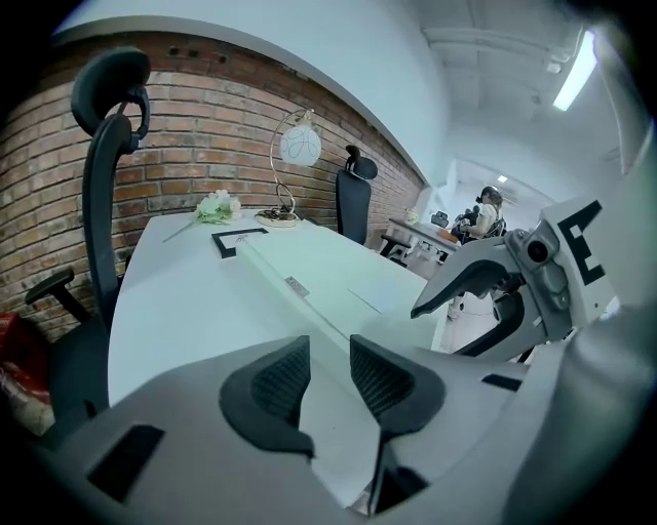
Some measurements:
Q: Which has the larger depth value, point x=468, y=304 or the folder @ x=339, y=276?
A: point x=468, y=304
Q: Which is the far one, point x=432, y=162 or point x=439, y=242?
A: point x=432, y=162
Q: What's the depth to point x=270, y=140? (Unit: centimeters) Just the number.
A: 56.8
